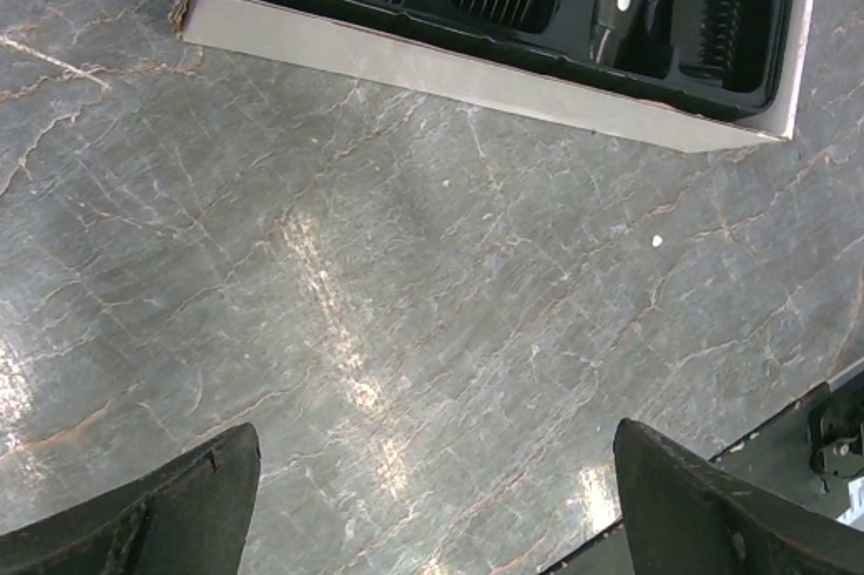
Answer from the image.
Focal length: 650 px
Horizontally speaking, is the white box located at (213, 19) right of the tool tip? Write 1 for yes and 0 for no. 0
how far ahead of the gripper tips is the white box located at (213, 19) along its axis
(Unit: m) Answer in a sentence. Depth-wise, along the approach, the white box located at (213, 19) lies in front of the fingers by 0.138 m.
